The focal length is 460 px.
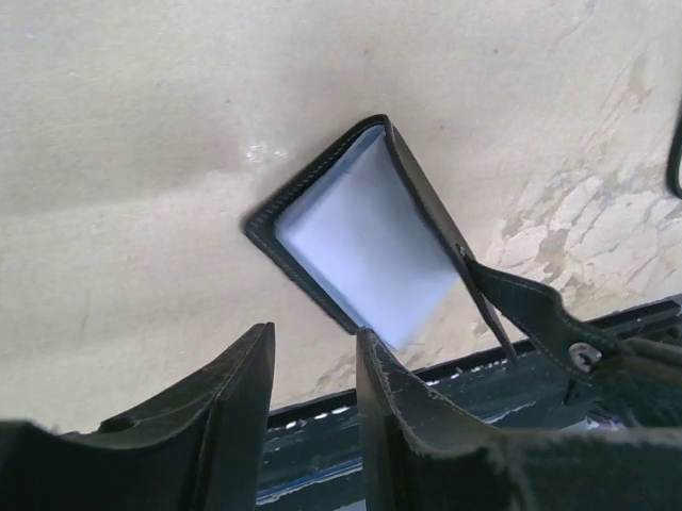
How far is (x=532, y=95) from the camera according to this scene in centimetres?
23.9

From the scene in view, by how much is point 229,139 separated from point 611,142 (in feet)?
0.77

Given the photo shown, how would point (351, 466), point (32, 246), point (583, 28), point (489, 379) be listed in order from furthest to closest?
1. point (489, 379)
2. point (351, 466)
3. point (583, 28)
4. point (32, 246)

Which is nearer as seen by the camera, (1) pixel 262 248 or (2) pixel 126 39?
(2) pixel 126 39

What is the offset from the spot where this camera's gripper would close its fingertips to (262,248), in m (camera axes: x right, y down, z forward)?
(-0.029, -0.029, 0.070)

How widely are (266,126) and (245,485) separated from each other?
0.14 metres

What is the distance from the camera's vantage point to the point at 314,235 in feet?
0.71

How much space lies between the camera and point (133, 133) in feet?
0.56

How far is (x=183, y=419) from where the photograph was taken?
0.07 meters

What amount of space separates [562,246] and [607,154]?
6.6cm

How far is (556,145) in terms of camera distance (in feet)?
0.87

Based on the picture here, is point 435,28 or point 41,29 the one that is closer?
point 41,29

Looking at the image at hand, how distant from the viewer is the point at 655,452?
0.104ft

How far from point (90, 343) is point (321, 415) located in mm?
151

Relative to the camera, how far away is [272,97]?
0.607 feet

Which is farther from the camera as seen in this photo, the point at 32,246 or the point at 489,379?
the point at 489,379

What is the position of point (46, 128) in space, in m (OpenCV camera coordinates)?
(-0.103, -0.045, 0.158)

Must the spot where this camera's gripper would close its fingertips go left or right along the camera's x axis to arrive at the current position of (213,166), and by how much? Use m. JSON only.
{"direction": "left", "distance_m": 0.044}

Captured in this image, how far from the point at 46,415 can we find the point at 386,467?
21.2 cm

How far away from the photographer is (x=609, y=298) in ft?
1.25

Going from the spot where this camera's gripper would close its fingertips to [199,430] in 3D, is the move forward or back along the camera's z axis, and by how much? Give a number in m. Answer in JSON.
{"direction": "back", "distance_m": 0.079}

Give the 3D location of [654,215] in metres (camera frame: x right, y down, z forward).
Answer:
(0.238, -0.030, 0.345)

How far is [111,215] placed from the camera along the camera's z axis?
18.3cm

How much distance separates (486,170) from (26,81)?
211 millimetres

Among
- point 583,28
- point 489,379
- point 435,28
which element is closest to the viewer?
point 435,28

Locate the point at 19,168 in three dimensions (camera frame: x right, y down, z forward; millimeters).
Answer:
(-115, -31, 161)

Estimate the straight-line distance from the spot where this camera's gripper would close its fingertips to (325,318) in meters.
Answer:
0.11
